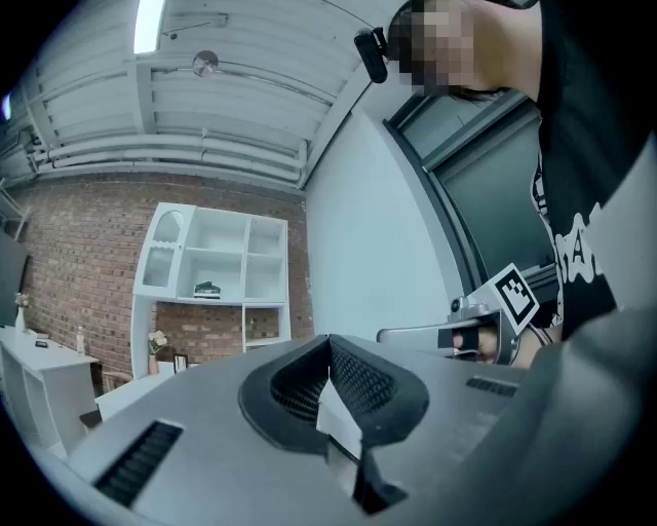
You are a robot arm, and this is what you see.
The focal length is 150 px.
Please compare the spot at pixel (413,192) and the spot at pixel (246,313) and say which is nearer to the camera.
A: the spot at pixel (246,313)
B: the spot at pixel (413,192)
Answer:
B: the spot at pixel (413,192)
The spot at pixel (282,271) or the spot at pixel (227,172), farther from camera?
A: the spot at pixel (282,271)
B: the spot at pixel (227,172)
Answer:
B: the spot at pixel (227,172)
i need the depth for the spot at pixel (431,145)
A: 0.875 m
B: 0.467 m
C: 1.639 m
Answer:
A: 0.875 m
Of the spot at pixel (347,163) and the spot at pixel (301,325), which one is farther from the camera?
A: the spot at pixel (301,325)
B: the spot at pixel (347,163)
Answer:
A: the spot at pixel (301,325)
